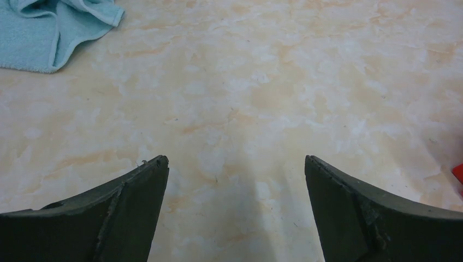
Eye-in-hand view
**Left or right of the claw is the light blue cloth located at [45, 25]?
A. left
B. right**
A. left

**Compute the distance along the gripper's forward axis from the finger tips to the light blue cloth.
A. 48.5 inches
B. 27.1 inches
C. 15.2 inches
D. 8.5 inches**
D. 8.5 inches

